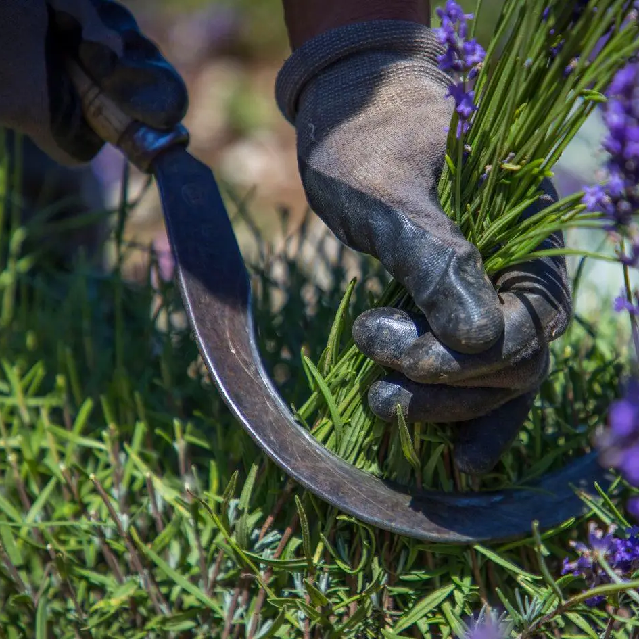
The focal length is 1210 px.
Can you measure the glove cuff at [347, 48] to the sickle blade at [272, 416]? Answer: 190mm
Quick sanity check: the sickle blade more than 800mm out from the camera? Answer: nope
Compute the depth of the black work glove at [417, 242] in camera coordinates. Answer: 554mm, roughly.
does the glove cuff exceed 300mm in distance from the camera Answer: yep
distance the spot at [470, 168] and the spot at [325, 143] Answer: Roughly 78mm in a straight line.
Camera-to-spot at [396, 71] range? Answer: Maybe 614mm.
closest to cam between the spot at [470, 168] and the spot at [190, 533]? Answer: The spot at [470, 168], I think.
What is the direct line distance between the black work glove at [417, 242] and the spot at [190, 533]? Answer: About 228mm.
